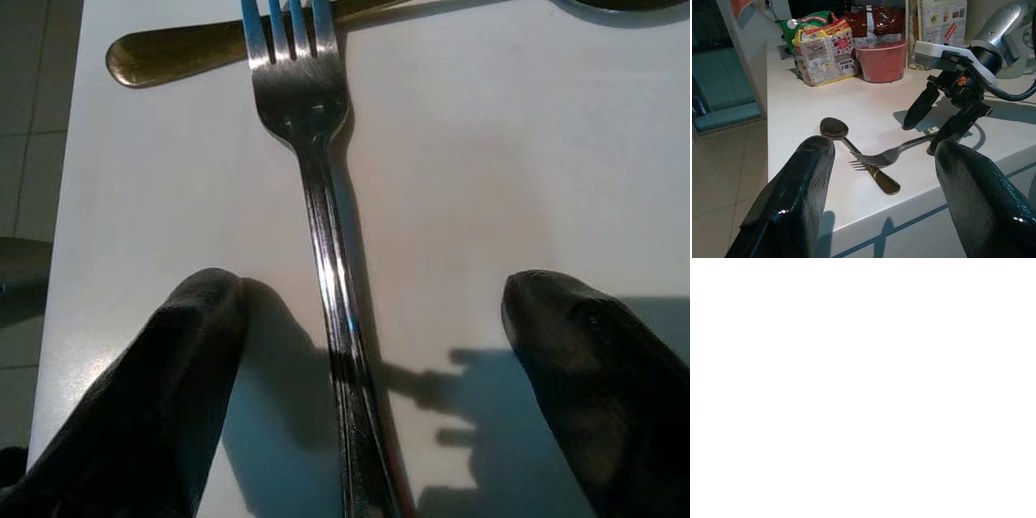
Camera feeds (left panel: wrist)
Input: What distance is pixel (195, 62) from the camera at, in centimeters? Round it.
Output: 12 cm
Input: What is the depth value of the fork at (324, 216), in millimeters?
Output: 103 mm
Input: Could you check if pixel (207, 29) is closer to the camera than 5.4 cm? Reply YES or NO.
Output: NO
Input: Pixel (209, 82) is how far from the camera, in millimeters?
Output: 121 mm
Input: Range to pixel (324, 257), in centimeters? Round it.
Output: 10 cm
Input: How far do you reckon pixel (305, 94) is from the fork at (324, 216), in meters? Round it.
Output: 0.03 m
